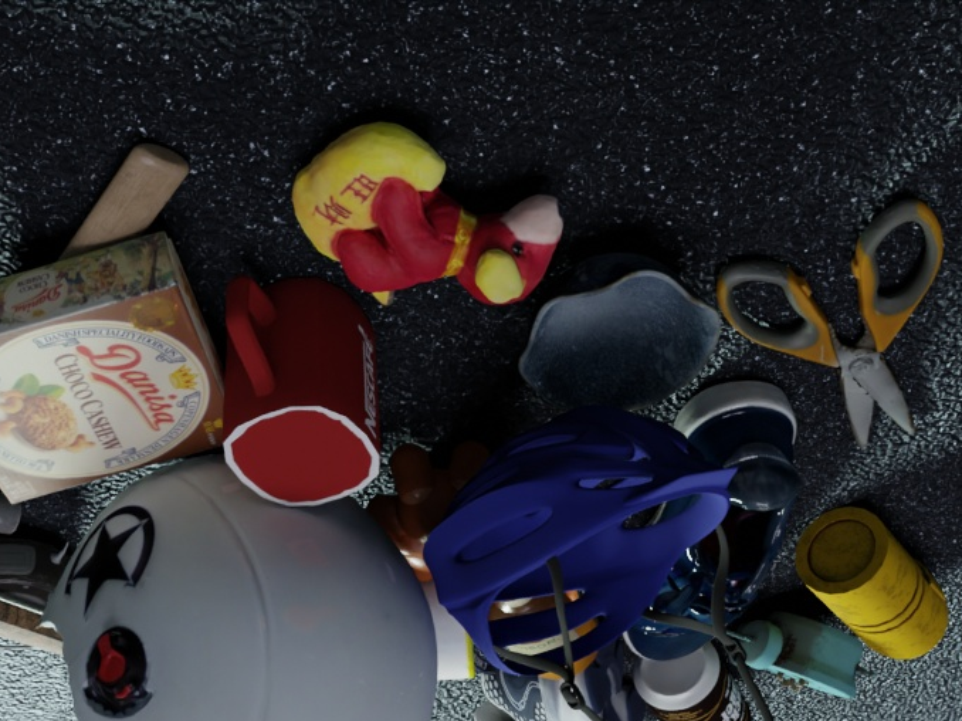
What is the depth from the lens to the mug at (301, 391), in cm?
72.3
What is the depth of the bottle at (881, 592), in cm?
98.0
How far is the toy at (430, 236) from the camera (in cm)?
67.2
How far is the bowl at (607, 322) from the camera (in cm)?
73.3
